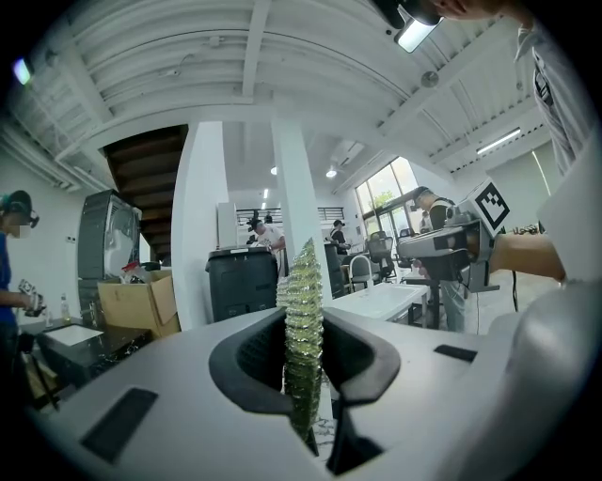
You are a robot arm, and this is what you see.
distance camera to the greenish scrubber at 303,318 = 0.08 m.
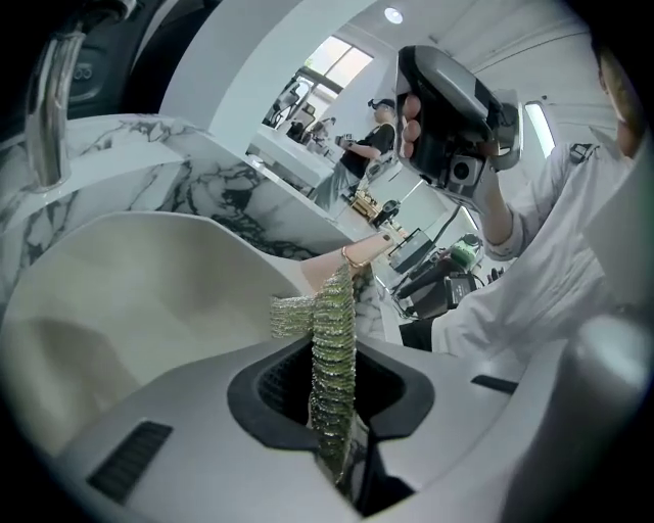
distance camera to point 321,245 = 0.24 m.
